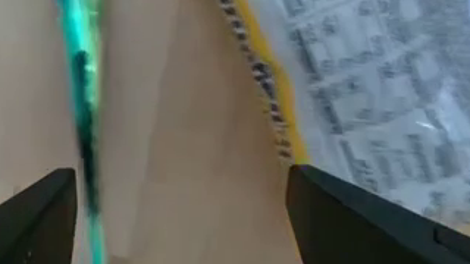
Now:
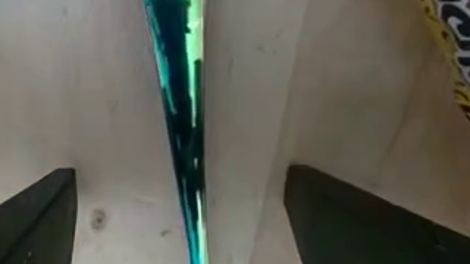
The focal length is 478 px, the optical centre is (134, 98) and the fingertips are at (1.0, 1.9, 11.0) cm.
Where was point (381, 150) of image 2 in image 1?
[217, 147]
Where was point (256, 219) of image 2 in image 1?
[137, 197]
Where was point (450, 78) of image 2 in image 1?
[256, 92]
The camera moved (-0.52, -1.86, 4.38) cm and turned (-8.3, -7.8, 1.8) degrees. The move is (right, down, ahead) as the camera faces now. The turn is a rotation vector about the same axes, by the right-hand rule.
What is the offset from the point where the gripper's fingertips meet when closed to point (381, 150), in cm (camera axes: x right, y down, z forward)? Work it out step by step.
Match in image 1: (217, 147)
Lens distortion: small
Without the rotation = (217, 147) rotated by (8.3, 7.8, -1.8) degrees = (286, 74)
Parallax in x = 286 - 381 = -95 px
Pixels from centre = 286 - 134 = 152 px
Depth = (focal length · move right - pixels from centre · move ahead) / parallax = (478 · (-0.52) - 152 · 4.38) / (-95) = (-248.56 - 665.76) / (-95) = -914.32 / (-95) = 9.6 cm
Right of the camera = (x - centre x) · depth / focal length = (381 - 134) · 9.6 / 478 = 5.0 cm
Down from the camera = (y - centre y) · depth / focal length = (150 - 98) · 9.6 / 478 = 1.0 cm
From the fingertips = (right, down, depth) - fingertips = (5.0, 1.0, 9.6) - (1.0, 1.9, 11.0) = (4.0, -0.9, -1.4) cm
Between the fingers? maybe
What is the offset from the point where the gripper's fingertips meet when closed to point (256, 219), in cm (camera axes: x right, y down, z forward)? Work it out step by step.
Match in image 1: (137, 197)
Lens distortion: small
Without the rotation = (137, 197) rotated by (8.3, 7.8, -1.8) degrees = (204, 126)
Parallax in y = 126 - 219 = -93 px
Pixels from centre = 126 - 98 = 28 px
Depth = (focal length · move down - pixels from centre · move ahead) / parallax = (478 · (-1.86) - 28 · 4.38) / (-93) = (-889.08 - 122.64) / (-93) = -1011.72 / (-93) = 10.9 cm
Right of the camera = (x - centre x) · depth / focal length = (256 - 134) · 10.9 / 478 = 2.8 cm
Down from the camera = (y - centre y) · depth / focal length = (219 - 98) · 10.9 / 478 = 2.8 cm
From the fingertips = (right, down, depth) - fingertips = (2.8, 2.8, 10.9) - (1.0, 1.9, 11.0) = (1.8, 0.9, -0.1) cm
Between the fingers? yes
